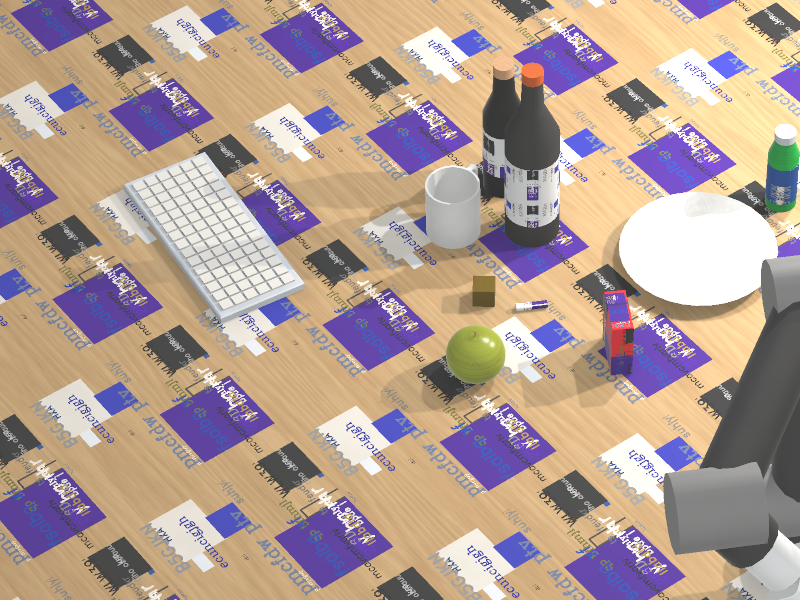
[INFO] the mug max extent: 0.1 meters
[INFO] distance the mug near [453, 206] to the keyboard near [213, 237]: 0.3 meters
